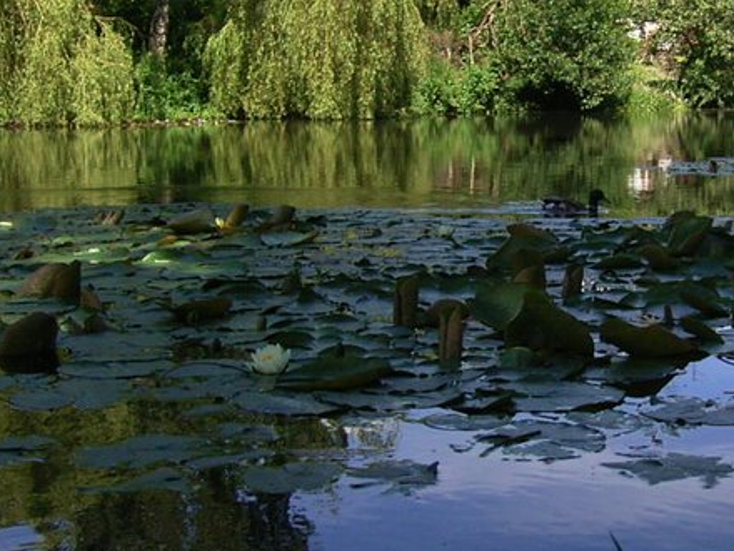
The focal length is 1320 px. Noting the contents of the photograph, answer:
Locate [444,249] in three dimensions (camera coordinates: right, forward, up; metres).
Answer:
(0.46, 7.79, 0.15)

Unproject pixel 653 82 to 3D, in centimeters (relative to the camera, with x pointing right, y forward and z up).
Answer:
(864, 3928, 585)

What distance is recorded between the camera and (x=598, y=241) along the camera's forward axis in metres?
7.31

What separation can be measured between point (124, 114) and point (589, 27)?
14464 mm

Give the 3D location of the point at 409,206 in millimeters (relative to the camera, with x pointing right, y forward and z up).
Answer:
(355, 10940, 571)

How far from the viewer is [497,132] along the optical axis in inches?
972

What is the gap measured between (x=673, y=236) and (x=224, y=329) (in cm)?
260

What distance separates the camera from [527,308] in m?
4.71

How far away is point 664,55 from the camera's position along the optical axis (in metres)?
41.3

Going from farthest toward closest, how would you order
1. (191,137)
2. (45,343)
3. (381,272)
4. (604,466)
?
1. (191,137)
2. (381,272)
3. (45,343)
4. (604,466)

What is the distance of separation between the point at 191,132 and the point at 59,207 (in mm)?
13058

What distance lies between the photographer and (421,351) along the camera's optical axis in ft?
15.8

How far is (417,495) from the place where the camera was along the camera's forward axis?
351 cm

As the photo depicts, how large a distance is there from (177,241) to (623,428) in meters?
4.48

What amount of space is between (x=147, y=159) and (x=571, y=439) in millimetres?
13569

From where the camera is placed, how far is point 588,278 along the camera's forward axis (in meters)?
6.44

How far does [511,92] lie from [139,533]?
31589 mm

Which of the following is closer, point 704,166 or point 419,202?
point 419,202

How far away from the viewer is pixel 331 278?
6344 mm

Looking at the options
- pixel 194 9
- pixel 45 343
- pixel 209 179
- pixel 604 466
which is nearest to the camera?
pixel 604 466

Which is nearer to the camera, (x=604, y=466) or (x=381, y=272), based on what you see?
(x=604, y=466)

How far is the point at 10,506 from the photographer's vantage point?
354 centimetres
